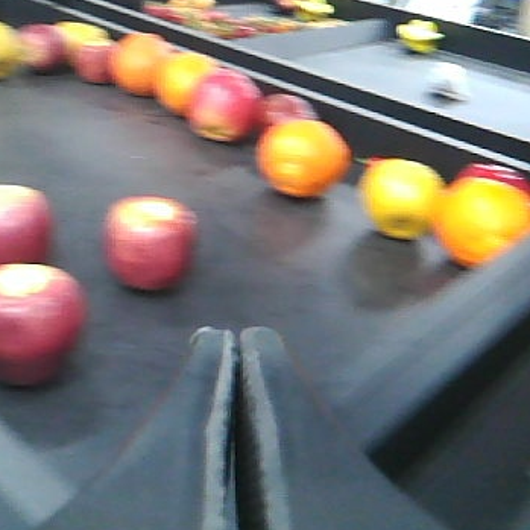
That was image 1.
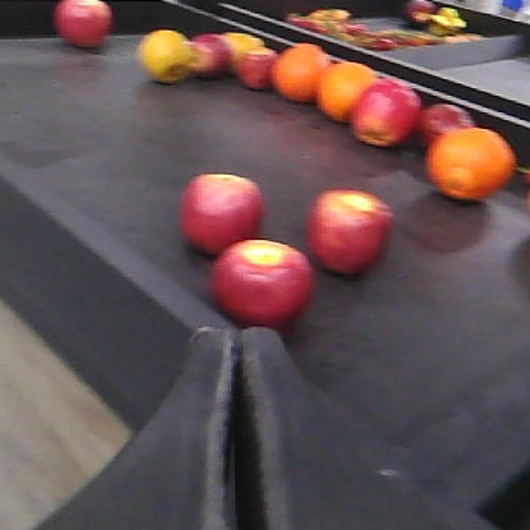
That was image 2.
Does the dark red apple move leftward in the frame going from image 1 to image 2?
no
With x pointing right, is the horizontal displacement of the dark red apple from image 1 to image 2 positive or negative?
positive
